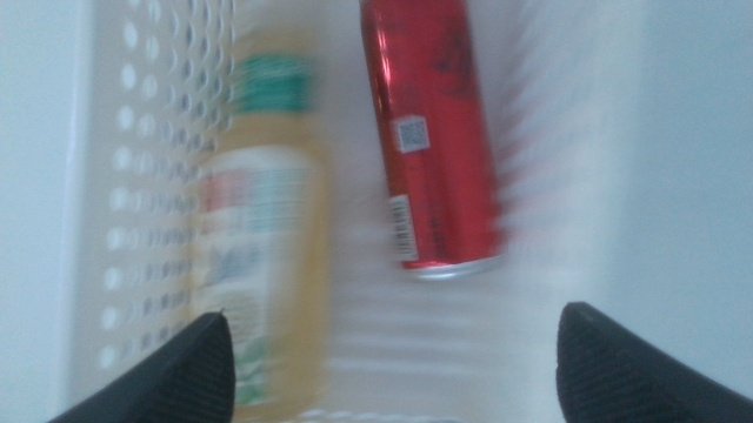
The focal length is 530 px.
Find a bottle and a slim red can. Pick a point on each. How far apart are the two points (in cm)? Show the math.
Bottle: at (262, 248), depth ≈ 21.7 cm
Slim red can: at (417, 34), depth ≈ 23.7 cm
Gap in the image plane ≈ 11.4 cm
Depth gap = 23.7 - 21.7 = 2.0 cm
Total distance = sqrt(gap in the image plane^2 + depth gap^2) = sqrt(11.4^2 + 2.0^2) = 11.6 cm
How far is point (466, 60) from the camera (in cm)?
24.4
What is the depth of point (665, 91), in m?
0.299
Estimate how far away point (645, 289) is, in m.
0.299
